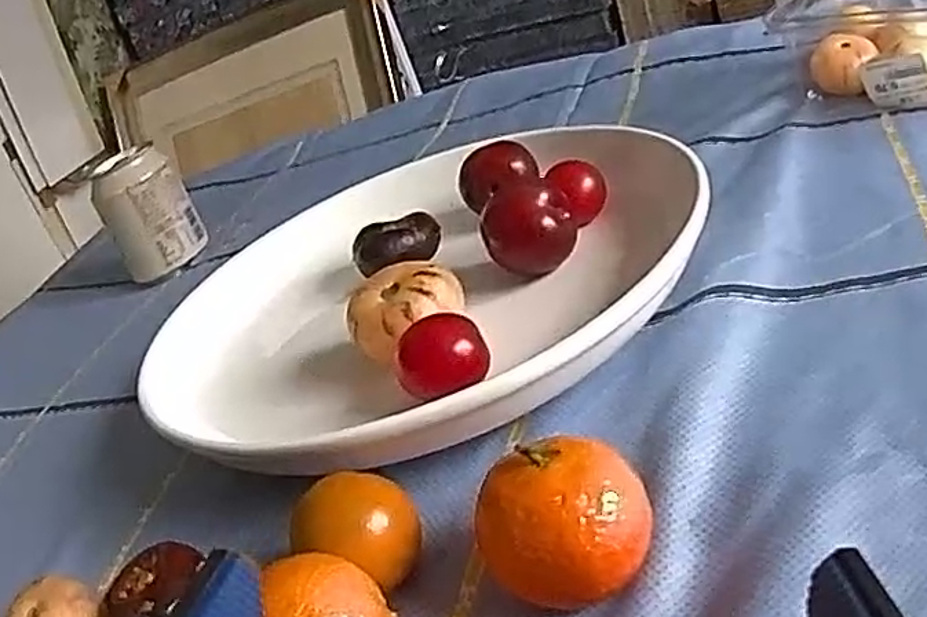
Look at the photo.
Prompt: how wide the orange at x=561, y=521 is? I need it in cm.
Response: 4.5 centimeters

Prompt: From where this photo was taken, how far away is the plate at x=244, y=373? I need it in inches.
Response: 14.5 inches

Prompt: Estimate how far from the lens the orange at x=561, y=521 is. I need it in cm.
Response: 20.1 centimeters

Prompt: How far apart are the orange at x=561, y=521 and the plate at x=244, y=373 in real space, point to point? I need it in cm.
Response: 21.8 centimeters

